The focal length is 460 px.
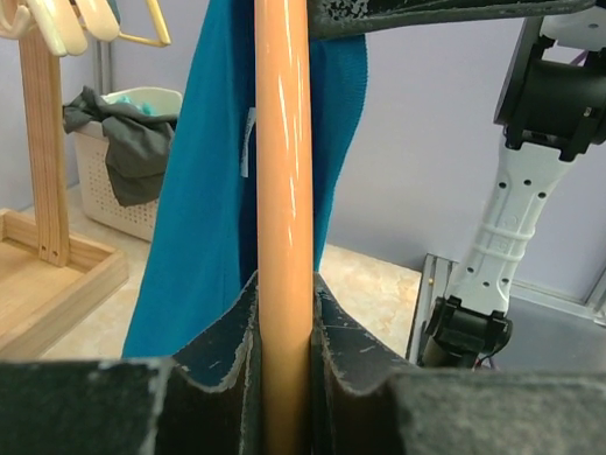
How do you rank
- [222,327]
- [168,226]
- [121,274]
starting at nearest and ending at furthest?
[222,327] < [168,226] < [121,274]

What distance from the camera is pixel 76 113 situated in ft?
2.31

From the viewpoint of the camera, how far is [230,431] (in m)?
0.06

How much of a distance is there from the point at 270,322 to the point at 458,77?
75.5cm

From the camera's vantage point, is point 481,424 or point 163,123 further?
point 163,123

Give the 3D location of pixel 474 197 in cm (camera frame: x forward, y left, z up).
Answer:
(82.9, -30.8, 5.4)

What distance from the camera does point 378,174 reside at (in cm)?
85.7

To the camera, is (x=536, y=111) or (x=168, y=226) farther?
(x=536, y=111)

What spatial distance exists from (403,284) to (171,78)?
608 millimetres

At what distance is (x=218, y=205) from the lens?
0.16 meters

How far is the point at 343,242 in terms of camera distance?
937 mm

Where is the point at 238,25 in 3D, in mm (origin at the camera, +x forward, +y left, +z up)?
(138, 20, 62)

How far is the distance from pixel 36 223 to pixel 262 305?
67.7 cm

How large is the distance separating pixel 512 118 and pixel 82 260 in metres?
0.60

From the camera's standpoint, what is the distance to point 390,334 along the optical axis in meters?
0.69

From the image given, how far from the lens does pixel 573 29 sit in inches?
14.42

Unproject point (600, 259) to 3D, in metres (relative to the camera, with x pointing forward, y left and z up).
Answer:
(0.795, -0.511, -0.055)

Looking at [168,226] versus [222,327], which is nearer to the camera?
[222,327]

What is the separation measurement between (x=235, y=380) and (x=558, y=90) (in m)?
0.42

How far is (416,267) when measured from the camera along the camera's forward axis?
36.10 inches

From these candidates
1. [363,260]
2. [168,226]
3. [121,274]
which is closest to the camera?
[168,226]

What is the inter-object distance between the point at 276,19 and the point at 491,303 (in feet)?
1.56

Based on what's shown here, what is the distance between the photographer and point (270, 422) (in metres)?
0.09
